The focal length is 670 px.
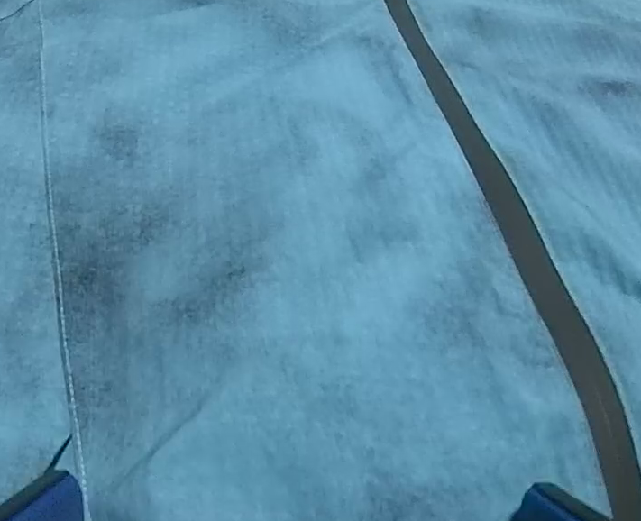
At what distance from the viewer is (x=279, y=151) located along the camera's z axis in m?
0.212

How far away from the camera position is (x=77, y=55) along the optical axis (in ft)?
0.904

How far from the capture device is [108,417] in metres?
0.142

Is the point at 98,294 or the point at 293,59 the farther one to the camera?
the point at 293,59

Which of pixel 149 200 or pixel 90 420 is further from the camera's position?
pixel 149 200

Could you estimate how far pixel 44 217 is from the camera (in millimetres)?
192

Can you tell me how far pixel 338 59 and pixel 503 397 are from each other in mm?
174

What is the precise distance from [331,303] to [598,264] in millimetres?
71

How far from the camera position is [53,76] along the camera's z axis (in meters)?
0.259

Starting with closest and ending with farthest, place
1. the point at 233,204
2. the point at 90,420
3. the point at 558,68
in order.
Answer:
1. the point at 90,420
2. the point at 233,204
3. the point at 558,68

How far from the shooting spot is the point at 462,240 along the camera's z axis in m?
0.174

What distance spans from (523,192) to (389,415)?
8.7 cm

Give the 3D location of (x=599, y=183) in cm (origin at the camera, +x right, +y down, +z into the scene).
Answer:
(8.5, -2.5, 19.5)

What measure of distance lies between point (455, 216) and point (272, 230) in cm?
4.9

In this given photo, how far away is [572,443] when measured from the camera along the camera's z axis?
132mm

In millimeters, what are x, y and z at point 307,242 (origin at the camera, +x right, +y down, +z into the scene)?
(-3, -5, 176)

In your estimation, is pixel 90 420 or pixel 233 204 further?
pixel 233 204

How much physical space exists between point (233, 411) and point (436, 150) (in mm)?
111

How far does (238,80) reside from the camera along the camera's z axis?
254 millimetres

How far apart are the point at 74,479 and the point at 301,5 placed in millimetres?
262

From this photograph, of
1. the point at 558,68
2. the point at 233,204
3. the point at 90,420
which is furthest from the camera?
the point at 558,68

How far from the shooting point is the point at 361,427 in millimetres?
136

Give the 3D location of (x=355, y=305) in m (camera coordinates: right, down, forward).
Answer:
(0.008, 0.010, 0.159)
